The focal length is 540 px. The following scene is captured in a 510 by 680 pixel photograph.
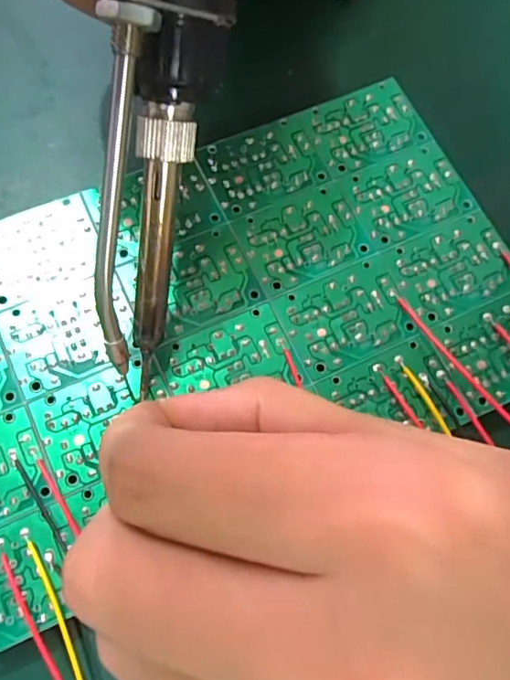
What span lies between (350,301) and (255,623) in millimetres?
98

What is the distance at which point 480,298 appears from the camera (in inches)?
6.24

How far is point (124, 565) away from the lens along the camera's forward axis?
8.0 centimetres

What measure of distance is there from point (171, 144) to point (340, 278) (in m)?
0.066

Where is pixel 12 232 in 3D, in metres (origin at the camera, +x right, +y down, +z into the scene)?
(-0.068, -0.030, 0.143)

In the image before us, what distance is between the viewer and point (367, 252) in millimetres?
159

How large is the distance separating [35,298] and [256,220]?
6.6 cm

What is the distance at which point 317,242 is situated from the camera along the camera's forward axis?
0.517 feet

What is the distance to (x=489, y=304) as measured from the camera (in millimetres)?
158

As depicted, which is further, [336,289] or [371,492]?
[336,289]

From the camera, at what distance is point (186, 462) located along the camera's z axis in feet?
0.271

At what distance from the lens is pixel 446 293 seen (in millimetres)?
158

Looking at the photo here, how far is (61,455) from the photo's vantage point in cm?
12.9

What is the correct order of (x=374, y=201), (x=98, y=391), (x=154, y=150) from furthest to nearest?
(x=374, y=201) > (x=98, y=391) > (x=154, y=150)

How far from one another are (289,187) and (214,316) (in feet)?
0.152

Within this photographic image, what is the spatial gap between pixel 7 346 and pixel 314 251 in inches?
3.47

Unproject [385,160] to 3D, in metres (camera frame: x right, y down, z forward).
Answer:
(0.038, -0.054, 0.169)

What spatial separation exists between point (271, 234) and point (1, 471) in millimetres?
96

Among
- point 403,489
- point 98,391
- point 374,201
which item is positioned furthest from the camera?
point 374,201

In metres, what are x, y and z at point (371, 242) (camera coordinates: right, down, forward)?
(0.032, -0.028, 0.160)

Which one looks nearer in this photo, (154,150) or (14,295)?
(154,150)

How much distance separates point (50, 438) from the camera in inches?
5.10

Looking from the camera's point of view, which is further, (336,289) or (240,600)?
(336,289)
